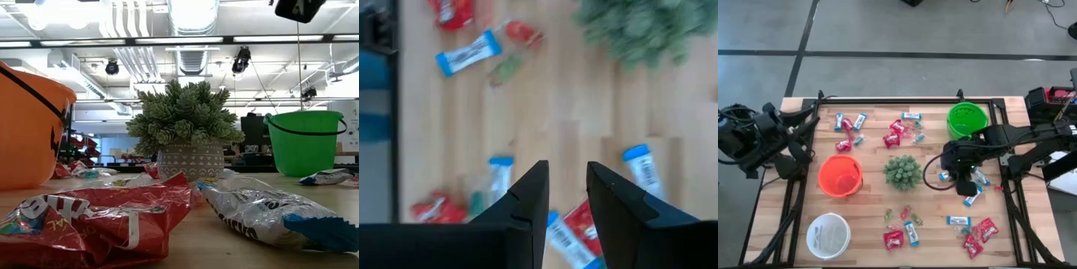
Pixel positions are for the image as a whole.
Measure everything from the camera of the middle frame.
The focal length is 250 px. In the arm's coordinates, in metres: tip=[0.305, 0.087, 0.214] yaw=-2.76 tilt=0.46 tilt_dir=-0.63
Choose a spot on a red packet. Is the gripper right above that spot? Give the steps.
Red packet: at (583, 223)
Where the gripper would land: (601, 152)
Gap right in the picture ≈ -0.024 m
Gap up in the picture ≈ -0.096 m
Picture right, in the arm's axes = (cos(yaw), sin(yaw)) = (cos(-2.76), sin(-2.76)) = (-0.928, -0.372)
Picture up, in the arm's axes = (-sin(yaw), cos(yaw)) = (0.372, -0.928)
Move = gap right × picture right + gap up × picture up = -0.024 × (-0.928, -0.372) + (-0.096) × (0.372, -0.928) = (-0.013, 0.098) m
New position = tip + move = (0.305, 0.087) + (-0.013, 0.098) = (0.292, 0.185) m
Length of the move = √((-0.013)² + 0.098²) = 0.099 m
Lined up (within 0.02 m)? 0.099 ≥ 0.02, so no
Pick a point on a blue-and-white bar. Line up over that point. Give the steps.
Blue-and-white bar: at (646, 168)
Where the gripper would land: (601, 152)
Gap right in the picture ≈ 0.056 m
Gap up in the picture ≈ -0.019 m
Picture right, in the arm's axes = (cos(yaw), sin(yaw)) = (cos(-2.76), sin(-2.76)) = (-0.928, -0.372)
Picture up, in the arm's axes = (-sin(yaw), cos(yaw)) = (0.372, -0.928)
Move = gap right × picture right + gap up × picture up = 0.056 × (-0.928, -0.372) + (-0.019) × (0.372, -0.928) = (-0.059, -0.003) m
New position = tip + move = (0.305, 0.087) + (-0.059, -0.003) = (0.246, 0.084) m
Length of the move = √((-0.059)² + (-0.003)²) = 0.059 m
Lined up already (within 0.02 m)? 0.059 ≥ 0.02, so no
